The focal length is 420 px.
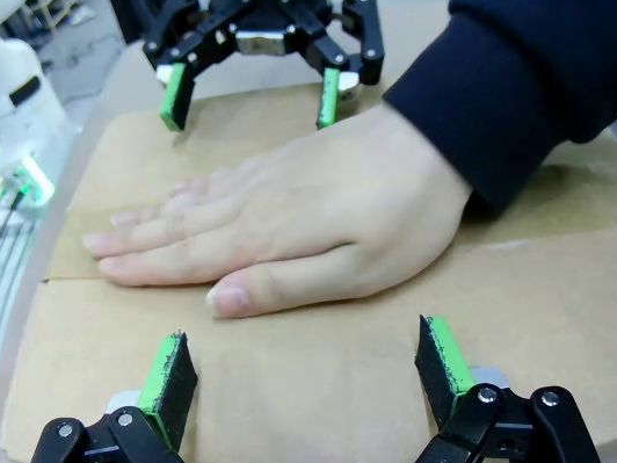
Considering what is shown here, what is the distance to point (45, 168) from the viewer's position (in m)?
0.54

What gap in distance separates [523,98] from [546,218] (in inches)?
2.57

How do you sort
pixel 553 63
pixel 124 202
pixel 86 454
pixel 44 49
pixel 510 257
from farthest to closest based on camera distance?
pixel 44 49 → pixel 124 202 → pixel 510 257 → pixel 553 63 → pixel 86 454

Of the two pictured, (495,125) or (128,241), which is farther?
(128,241)

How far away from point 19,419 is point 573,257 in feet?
0.84

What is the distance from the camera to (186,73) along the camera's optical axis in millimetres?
240

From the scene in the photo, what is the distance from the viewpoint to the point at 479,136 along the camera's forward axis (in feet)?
0.53

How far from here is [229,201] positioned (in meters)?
0.19

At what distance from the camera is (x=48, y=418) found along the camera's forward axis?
137 millimetres

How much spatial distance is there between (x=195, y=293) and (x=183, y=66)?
0.465 ft

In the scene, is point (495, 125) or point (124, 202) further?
point (124, 202)

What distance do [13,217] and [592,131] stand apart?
28.19 inches

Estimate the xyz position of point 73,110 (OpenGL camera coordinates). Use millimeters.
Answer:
(-1338, 701, -2100)

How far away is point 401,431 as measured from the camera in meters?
0.13

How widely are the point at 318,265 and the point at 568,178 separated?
15.0 centimetres

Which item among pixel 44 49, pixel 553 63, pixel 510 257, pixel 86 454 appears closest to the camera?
pixel 86 454

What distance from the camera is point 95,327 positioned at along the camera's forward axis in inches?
6.58

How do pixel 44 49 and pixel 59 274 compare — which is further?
pixel 44 49

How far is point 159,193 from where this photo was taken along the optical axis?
22.0cm

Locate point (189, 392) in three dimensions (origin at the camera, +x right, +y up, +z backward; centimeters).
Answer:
(-4.0, -5.5, -13.4)

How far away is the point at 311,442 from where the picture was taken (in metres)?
0.13

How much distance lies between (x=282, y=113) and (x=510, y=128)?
143 millimetres

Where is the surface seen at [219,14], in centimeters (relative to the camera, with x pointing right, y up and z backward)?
(-5.5, 13.9, -24.2)
